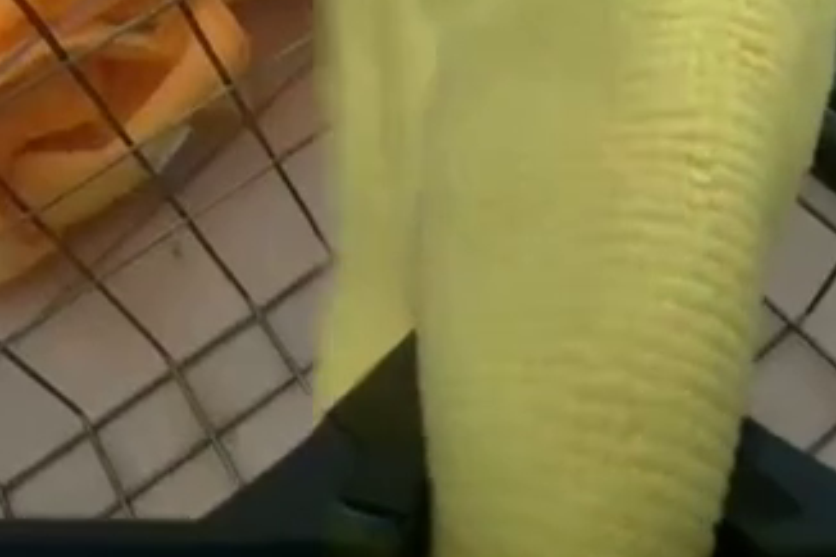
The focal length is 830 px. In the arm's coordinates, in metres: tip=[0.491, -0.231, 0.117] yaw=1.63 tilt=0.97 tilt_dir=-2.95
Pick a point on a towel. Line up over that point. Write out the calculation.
Towel: at (603, 178)
Spot straight below the gripper: (523, 345)
Offset right in the picture ≈ 0.011 m
Offset up in the picture ≈ -0.006 m (measured in the arm's xy plane; from this camera angle, the point appears above the landing spot)
Picture right, in the arm's axes = (cos(yaw), sin(yaw)) = (cos(1.63), sin(1.63)) = (-0.059, 0.998)
Picture up, in the arm's axes = (-sin(yaw), cos(yaw)) = (-0.998, -0.059)
Move = offset right * picture right + offset up * picture up = 0.011 * (-0.059, 0.998) + (-0.006) * (-0.998, -0.059) = (0.005, 0.011) m
New position = tip + move = (0.491, -0.231) + (0.005, 0.011) = (0.496, -0.220) m
Distance to move = sqrt(0.005^2 + 0.011^2) = 0.012 m
Lined up to begin with (within 0.02 m)? 0.012 < 0.02, so yes
